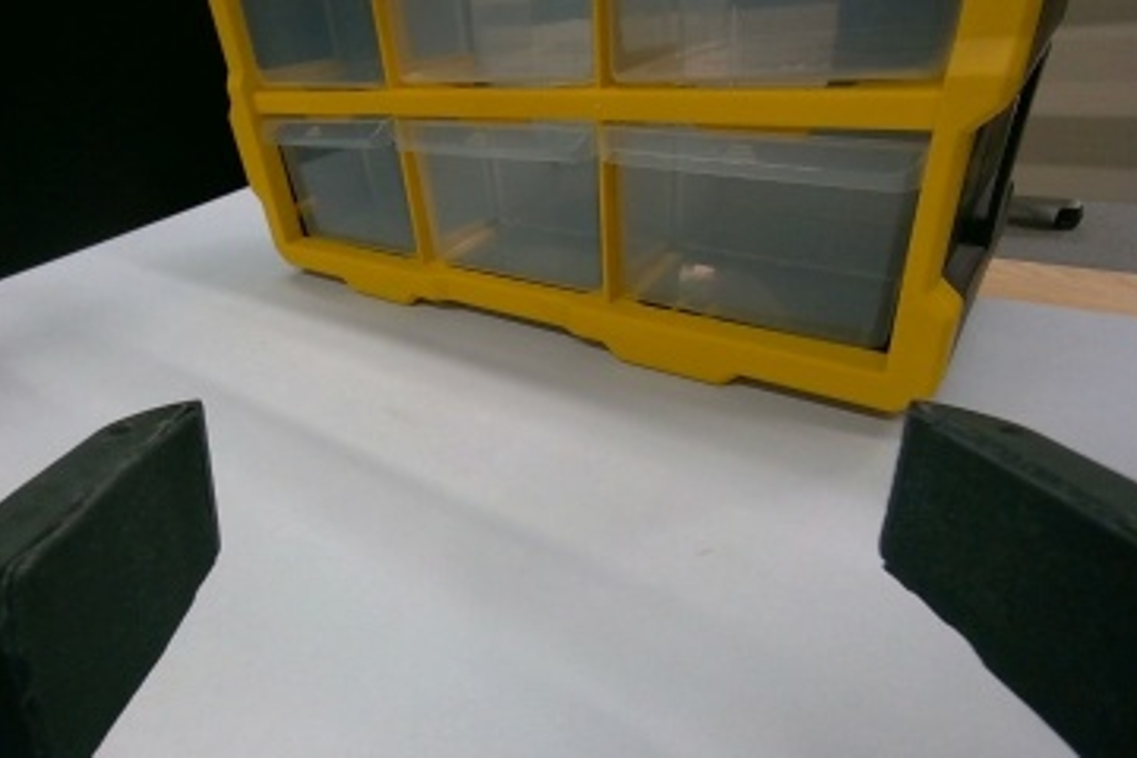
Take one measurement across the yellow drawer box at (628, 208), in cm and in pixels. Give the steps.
Physical size ≈ 39.2 cm
Endpoints: (266, 208), (1002, 208)
Size in pixels = 1002 − 266 = 736 px
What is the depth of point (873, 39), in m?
0.212
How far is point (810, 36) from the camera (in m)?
0.223
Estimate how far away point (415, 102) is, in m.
0.336
